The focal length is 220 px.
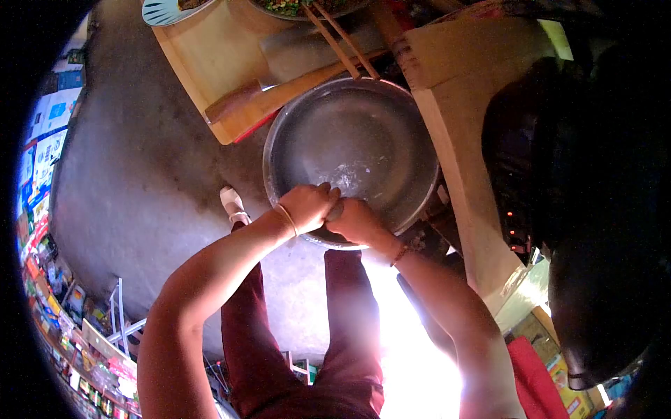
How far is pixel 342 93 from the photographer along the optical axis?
15.86 inches

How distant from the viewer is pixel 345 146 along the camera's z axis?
44.3cm

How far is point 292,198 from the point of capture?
33.3 cm

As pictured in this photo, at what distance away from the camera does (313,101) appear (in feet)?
1.300

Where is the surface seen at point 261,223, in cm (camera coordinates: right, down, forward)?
(-11.9, 0.6, 28.3)

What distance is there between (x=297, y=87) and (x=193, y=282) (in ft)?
0.994

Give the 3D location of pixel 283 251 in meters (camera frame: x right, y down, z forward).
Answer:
(-0.318, 0.163, 1.038)

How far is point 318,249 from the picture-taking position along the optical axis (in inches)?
41.98

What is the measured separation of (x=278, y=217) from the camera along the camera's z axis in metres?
0.306

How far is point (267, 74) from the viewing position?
0.811 feet

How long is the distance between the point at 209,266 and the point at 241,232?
64 mm

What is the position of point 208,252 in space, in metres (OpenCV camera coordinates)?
(-0.170, 0.041, 0.222)

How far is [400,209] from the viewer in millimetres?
504

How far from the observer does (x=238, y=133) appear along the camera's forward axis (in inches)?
11.35
